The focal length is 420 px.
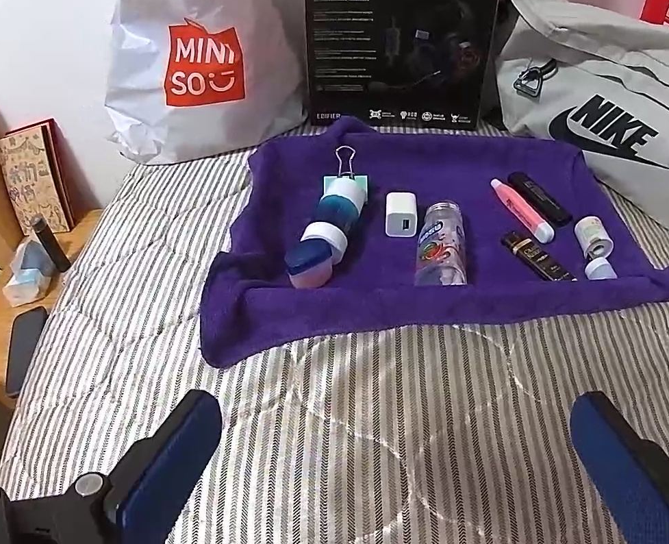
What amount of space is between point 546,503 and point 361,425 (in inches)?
5.08

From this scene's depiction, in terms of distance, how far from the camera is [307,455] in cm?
24.5

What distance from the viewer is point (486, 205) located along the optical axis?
1.262ft

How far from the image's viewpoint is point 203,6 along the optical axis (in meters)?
0.307

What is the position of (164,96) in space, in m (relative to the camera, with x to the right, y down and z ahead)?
(-0.186, -0.183, 0.394)

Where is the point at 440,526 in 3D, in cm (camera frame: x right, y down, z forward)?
(5.7, 14.8, 20.6)

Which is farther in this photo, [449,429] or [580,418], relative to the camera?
[449,429]

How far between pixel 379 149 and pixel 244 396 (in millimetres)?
277

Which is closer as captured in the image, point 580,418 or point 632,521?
point 632,521

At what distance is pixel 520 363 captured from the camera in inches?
10.79

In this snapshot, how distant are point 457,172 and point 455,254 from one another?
0.146 meters

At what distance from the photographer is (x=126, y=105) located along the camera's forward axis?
421 mm

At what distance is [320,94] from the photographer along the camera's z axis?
0.473 metres

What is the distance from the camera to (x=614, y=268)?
30.9 centimetres

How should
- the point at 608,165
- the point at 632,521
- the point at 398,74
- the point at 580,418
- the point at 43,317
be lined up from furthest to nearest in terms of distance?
the point at 43,317 → the point at 398,74 → the point at 608,165 → the point at 580,418 → the point at 632,521

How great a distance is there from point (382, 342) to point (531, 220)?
18.2 centimetres

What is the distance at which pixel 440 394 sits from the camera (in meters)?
0.267
